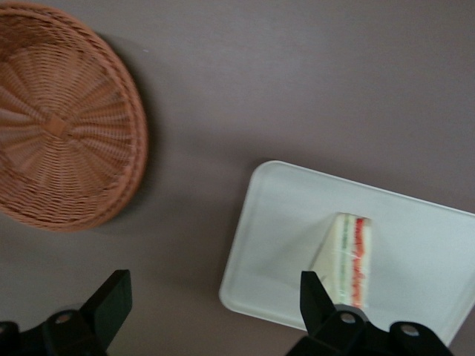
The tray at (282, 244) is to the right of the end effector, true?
Yep.
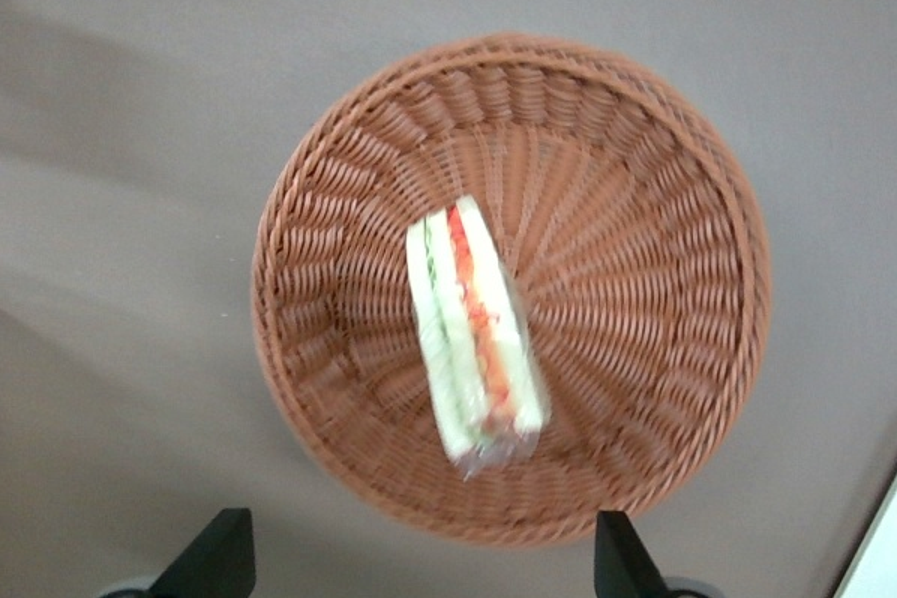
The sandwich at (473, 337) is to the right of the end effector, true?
Yep.
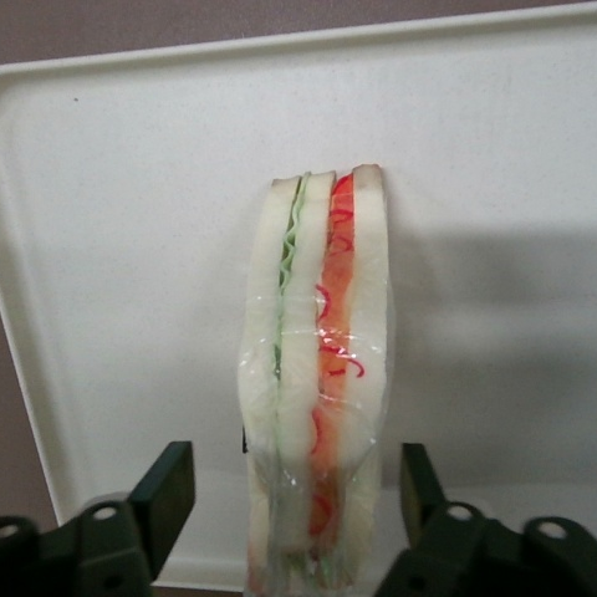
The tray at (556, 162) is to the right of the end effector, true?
Yep.
